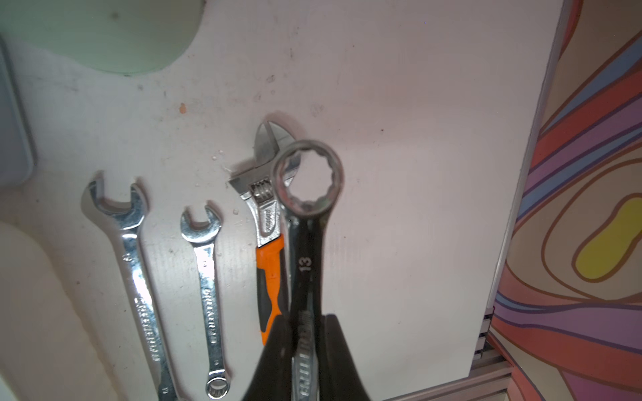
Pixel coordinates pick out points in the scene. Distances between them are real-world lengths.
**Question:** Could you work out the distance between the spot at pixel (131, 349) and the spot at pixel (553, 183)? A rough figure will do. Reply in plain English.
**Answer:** The distance separating the spot at pixel (131, 349) and the spot at pixel (553, 183) is roughly 0.45 m.

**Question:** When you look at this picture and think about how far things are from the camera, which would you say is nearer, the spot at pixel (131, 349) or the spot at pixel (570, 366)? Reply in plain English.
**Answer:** Depth-wise, of the spot at pixel (131, 349) and the spot at pixel (570, 366), the nearer is the spot at pixel (131, 349).

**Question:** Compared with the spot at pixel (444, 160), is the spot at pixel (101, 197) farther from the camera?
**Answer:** nope

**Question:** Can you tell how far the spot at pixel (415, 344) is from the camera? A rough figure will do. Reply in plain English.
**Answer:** From the viewpoint of this photo, the spot at pixel (415, 344) is 0.28 m away.

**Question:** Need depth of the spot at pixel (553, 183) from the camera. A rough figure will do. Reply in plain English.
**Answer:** In this image, the depth of the spot at pixel (553, 183) is roughly 0.25 m.

